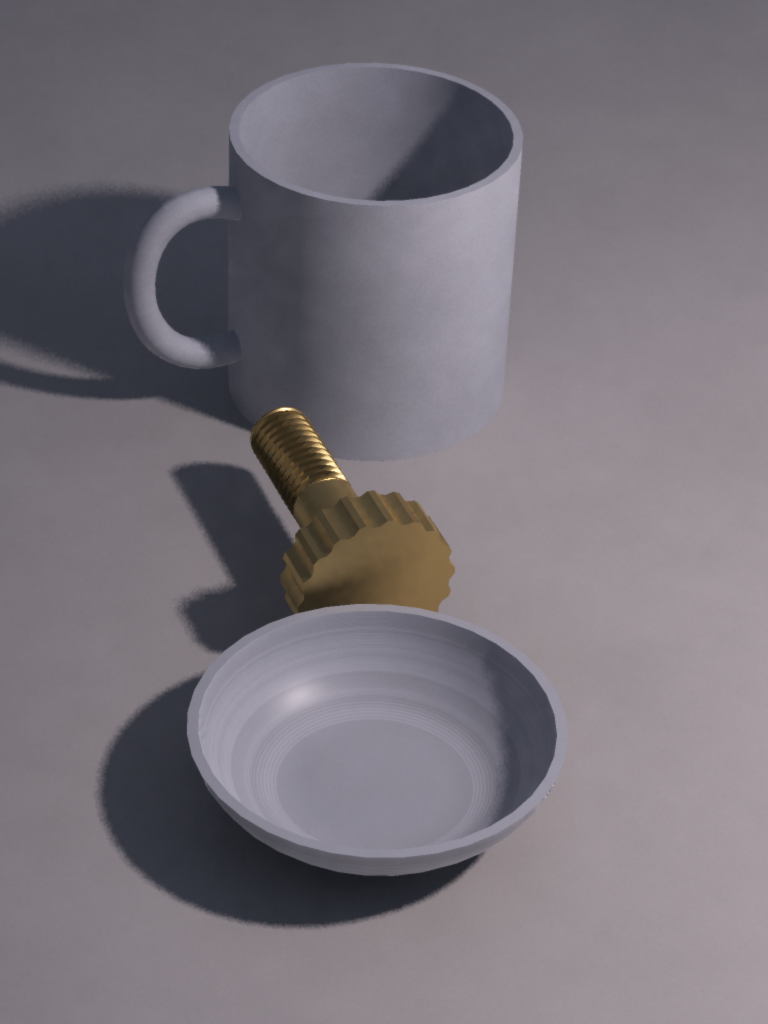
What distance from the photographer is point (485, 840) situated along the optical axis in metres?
0.673

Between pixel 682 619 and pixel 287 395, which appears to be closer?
pixel 682 619

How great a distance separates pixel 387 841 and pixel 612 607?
4.97 inches

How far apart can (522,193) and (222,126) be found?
0.122 metres

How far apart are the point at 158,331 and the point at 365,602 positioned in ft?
0.432

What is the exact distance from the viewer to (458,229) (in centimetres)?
80.2

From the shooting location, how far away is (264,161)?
2.818ft

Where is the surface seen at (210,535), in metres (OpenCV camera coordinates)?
(-0.053, 0.007, 0.811)

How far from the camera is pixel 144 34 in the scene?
1.076 m

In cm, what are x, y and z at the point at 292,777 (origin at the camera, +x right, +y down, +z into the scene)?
(-2.5, 7.2, 71.9)

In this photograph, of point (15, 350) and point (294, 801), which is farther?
point (15, 350)

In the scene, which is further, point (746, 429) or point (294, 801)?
point (746, 429)

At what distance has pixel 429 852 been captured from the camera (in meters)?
0.666

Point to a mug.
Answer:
(355, 273)

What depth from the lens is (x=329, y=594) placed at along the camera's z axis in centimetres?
74.8

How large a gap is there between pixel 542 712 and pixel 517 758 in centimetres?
1.4

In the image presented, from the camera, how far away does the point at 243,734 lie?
72.3cm

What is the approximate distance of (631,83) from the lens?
105.8cm
